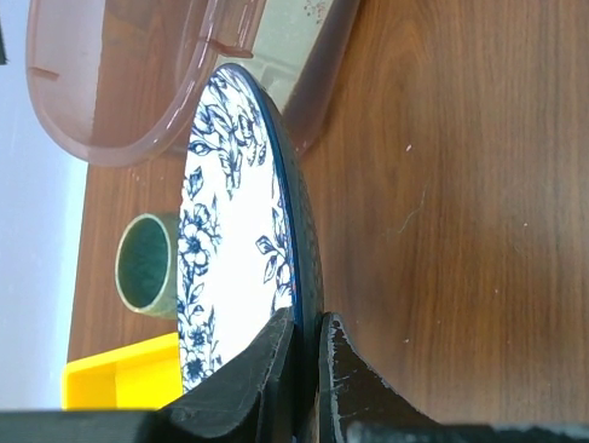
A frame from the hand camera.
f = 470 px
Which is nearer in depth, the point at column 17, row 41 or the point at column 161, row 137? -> The point at column 161, row 137.
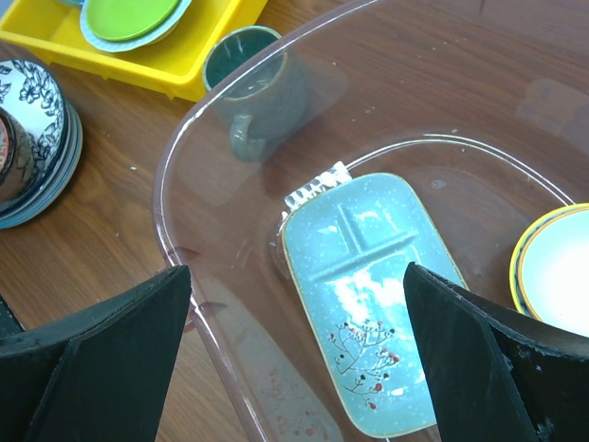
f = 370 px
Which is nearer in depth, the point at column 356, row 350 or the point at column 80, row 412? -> The point at column 80, row 412.
